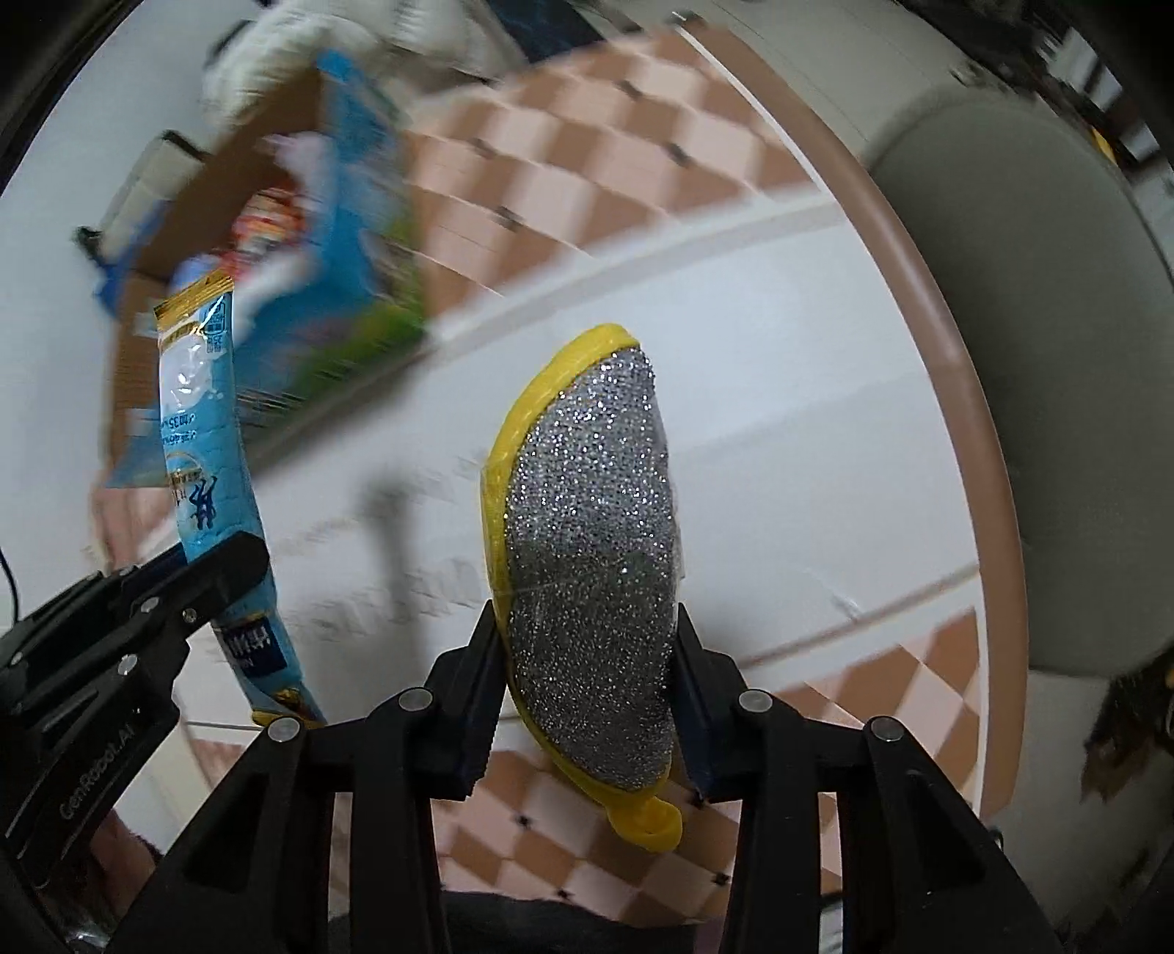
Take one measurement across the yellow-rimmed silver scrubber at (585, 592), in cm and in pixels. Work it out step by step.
True span ≈ 4.2 cm
Opposite edges: (493, 603), (678, 583)
Apparent span = √((678 − 493)² + (603 − 583)²) = 186 px
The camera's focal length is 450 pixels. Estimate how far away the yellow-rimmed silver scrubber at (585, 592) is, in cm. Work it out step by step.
Distance = focal length × true span ÷ apparent span = 450 × 4.2 ÷ 186 = 10.2 cm
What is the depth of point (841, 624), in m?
0.200
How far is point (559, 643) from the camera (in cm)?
9.9
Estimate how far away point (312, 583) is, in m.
0.283
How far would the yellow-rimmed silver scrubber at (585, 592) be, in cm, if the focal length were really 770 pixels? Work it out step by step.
Distance = focal length × true span ÷ apparent span = 770 × 4.2 ÷ 186 = 17.4 cm
